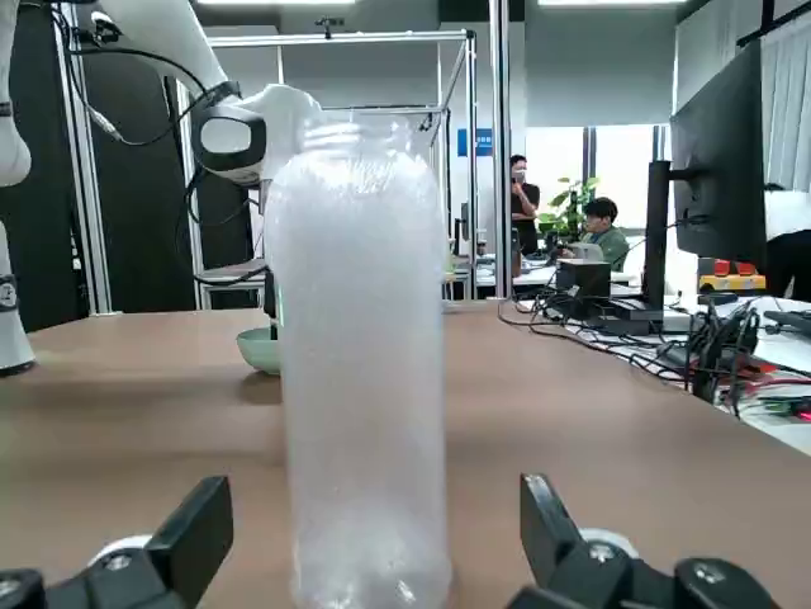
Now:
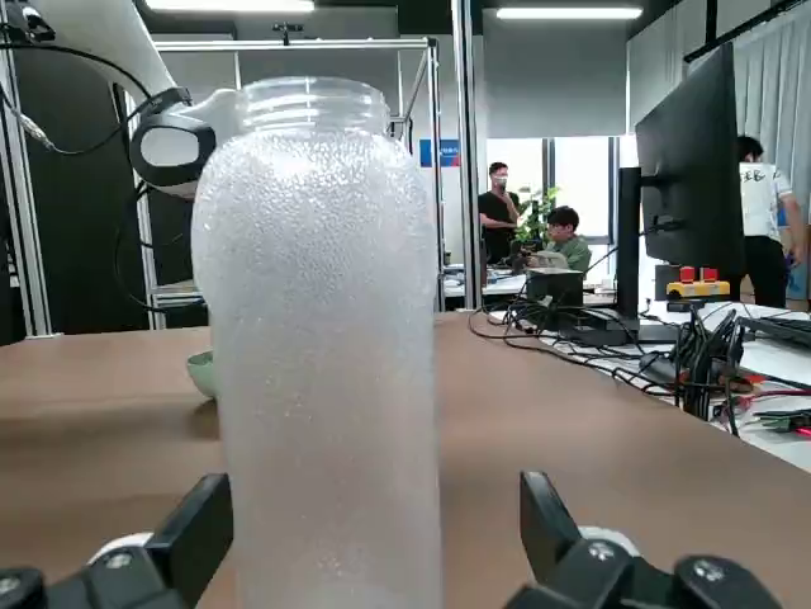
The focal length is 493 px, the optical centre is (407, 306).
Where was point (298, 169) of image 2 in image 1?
[343, 180]
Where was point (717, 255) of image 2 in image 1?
[743, 250]
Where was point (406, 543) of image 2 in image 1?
[417, 463]
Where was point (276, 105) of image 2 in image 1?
[328, 133]
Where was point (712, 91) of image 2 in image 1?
[739, 90]
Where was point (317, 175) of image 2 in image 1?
[357, 185]
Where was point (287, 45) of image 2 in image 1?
[328, 38]
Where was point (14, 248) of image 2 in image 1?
[80, 232]
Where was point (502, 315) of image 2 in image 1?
[530, 303]
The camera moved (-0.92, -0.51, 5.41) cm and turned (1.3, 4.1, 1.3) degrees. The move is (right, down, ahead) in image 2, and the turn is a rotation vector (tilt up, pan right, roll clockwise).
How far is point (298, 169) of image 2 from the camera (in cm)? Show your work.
In image 1: (343, 180)
Lens distortion: small
Corrected for the turn = (343, 180) rotated by (-1.3, -4.1, -1.3) degrees = (304, 192)
Disparity in y = 192 - 169 = 23 px
Pixels from centre = 192 - 306 = -114 px
Depth = (focal length * move down - pixels from centre * move ahead) / disparity = (493 * (-0.51) - (-114) * 5.41) / 23 = (-251.43 - (-616.74)) / 23 = 365.31 / 23 = 15.9 cm
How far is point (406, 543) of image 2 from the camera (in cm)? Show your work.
In image 1: (417, 463)
Lens distortion: small
Corrected for the turn = (417, 463) rotated by (-1.3, -4.1, -1.3) degrees = (385, 476)
Disparity in y = 476 - 543 = -67 px
Pixels from centre = 476 - 306 = 170 px
Depth = (focal length * move down - pixels from centre * move ahead) / disparity = (493 * (-0.51) - 170 * 5.41) / (-67) = (-251.43 - 919.7) / (-67) = -1171.13 / (-67) = 17.5 cm
